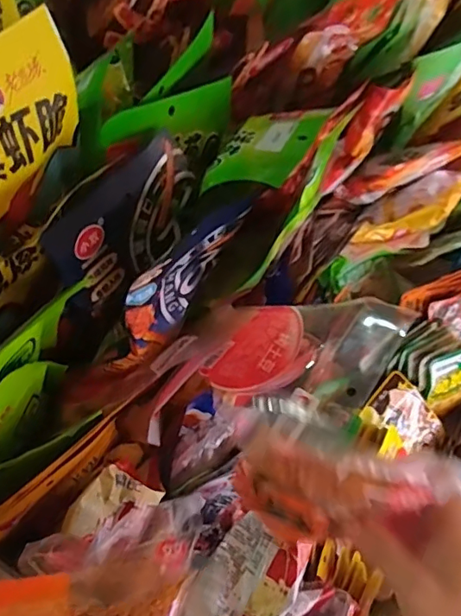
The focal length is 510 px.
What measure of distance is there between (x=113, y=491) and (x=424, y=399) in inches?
18.10

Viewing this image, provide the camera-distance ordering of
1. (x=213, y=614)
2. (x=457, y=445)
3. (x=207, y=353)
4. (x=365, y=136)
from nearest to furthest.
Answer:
(x=213, y=614)
(x=207, y=353)
(x=365, y=136)
(x=457, y=445)

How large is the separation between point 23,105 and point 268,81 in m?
0.32

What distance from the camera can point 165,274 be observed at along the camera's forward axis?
1.342 feet

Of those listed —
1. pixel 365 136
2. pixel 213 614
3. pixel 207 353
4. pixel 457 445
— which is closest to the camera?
pixel 213 614

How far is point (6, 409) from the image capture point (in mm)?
368

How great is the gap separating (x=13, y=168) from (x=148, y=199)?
0.11 m

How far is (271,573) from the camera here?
1.286 ft

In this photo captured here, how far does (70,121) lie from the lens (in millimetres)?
388

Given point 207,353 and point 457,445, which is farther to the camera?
point 457,445

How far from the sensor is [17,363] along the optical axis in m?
0.36

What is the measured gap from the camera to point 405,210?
65.5 cm

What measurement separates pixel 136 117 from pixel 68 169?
0.235 feet

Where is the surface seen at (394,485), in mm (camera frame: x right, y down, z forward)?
(91, 102, 289)

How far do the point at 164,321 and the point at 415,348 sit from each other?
0.38m

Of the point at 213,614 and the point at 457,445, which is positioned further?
the point at 457,445

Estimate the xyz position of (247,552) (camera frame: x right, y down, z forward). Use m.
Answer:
(0.013, 0.209, 0.414)

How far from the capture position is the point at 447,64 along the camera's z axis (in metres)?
0.68

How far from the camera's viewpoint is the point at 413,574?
288 millimetres

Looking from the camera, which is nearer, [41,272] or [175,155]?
[41,272]

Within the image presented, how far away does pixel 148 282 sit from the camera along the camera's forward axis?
394 mm

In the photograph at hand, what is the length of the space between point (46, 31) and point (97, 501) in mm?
332

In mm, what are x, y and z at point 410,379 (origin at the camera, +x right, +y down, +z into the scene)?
(229, 100, 689)
